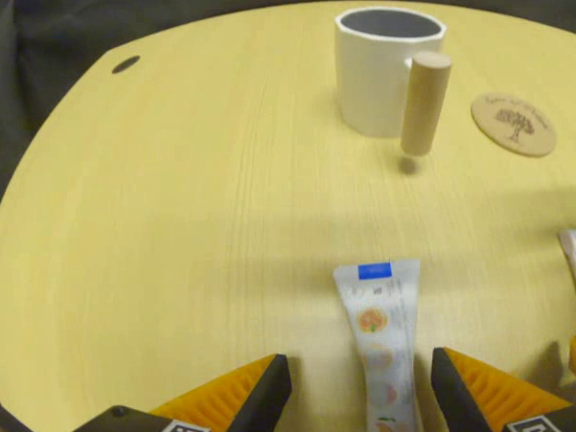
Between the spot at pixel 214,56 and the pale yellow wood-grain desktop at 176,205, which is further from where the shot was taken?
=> spot at pixel 214,56
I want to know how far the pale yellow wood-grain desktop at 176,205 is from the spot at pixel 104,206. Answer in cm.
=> 8.8
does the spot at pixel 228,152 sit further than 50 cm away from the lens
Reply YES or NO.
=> NO
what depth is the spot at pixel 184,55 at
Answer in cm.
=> 40.0
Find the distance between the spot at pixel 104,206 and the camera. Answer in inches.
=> 10.0
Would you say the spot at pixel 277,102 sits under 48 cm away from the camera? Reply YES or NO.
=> YES
